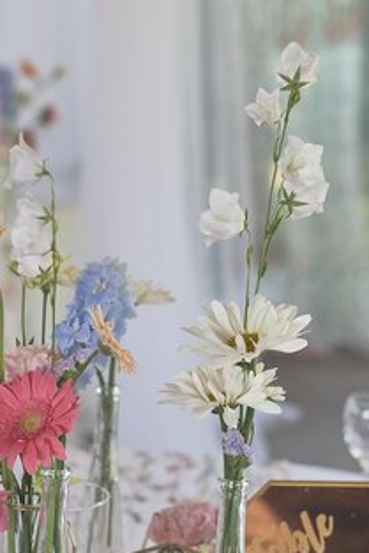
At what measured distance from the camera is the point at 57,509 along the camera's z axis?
1.17 metres

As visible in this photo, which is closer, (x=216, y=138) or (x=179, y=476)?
(x=179, y=476)

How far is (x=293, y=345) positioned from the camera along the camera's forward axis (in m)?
1.13

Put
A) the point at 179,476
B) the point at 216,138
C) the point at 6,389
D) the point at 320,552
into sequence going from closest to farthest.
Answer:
the point at 6,389
the point at 320,552
the point at 179,476
the point at 216,138

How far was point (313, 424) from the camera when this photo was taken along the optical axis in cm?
503

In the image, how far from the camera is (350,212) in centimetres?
613

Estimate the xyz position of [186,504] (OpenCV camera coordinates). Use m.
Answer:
(0.00, 0.23, 1.43)

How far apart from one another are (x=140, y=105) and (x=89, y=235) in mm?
423

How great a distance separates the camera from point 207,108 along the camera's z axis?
221 inches

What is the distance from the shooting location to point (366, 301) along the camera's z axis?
245 inches

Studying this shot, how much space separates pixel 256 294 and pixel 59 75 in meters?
3.23

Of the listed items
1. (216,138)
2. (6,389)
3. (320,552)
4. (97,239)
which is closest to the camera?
(6,389)

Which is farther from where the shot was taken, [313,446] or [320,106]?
[320,106]

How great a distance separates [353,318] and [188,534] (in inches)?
192

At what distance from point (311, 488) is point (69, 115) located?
3672 millimetres

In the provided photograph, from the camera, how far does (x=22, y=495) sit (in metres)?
1.25

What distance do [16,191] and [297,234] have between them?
2.60m

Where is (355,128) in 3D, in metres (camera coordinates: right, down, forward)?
(0.73, -0.63, 6.09)

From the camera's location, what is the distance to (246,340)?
44.3 inches

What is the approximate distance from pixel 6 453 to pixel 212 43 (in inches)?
184

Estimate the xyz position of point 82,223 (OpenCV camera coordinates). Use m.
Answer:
(-0.30, -0.16, 4.26)

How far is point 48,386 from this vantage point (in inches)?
45.2

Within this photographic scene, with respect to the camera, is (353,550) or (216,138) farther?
(216,138)
